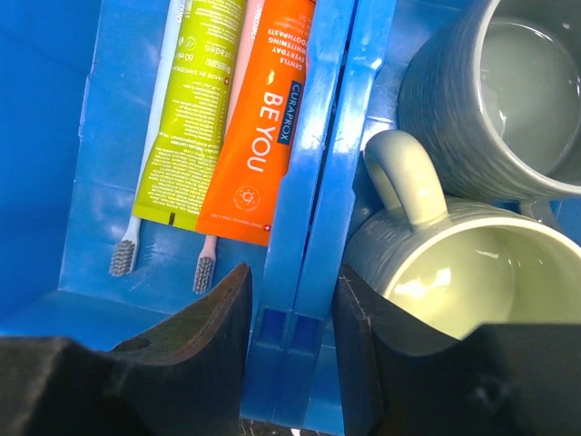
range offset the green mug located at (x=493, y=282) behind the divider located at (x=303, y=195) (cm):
6.4
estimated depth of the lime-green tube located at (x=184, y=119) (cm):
20.5
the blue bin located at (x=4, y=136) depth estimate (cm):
17.6
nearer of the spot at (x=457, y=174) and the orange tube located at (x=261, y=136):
spot at (x=457, y=174)
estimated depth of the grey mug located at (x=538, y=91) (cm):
20.7
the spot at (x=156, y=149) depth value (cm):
21.1
